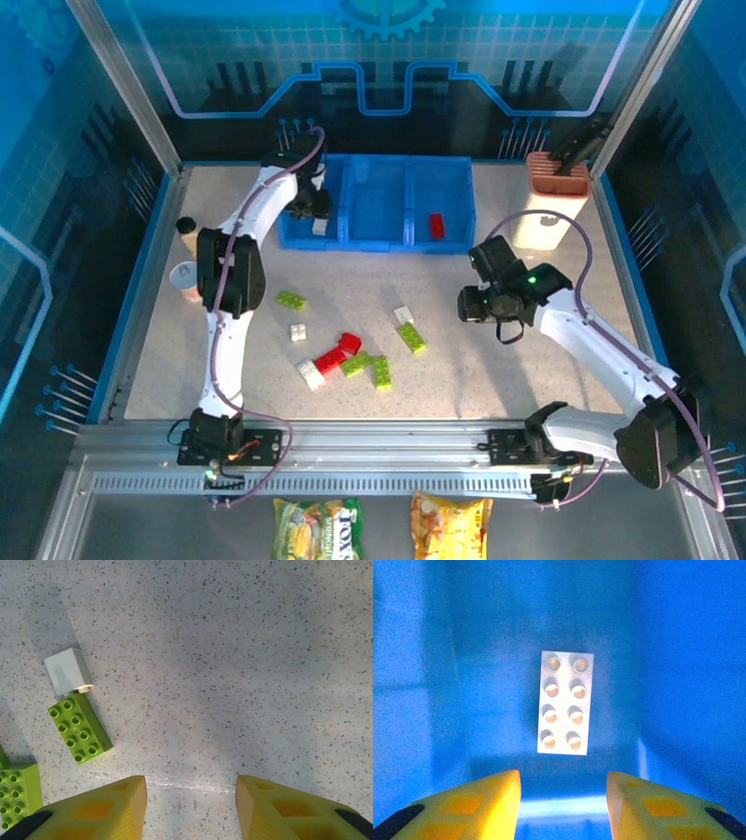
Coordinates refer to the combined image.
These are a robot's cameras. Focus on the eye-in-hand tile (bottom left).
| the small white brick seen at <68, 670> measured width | 4 centimeters |
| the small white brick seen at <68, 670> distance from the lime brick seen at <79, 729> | 6 centimeters |
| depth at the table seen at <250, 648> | 21 centimeters |
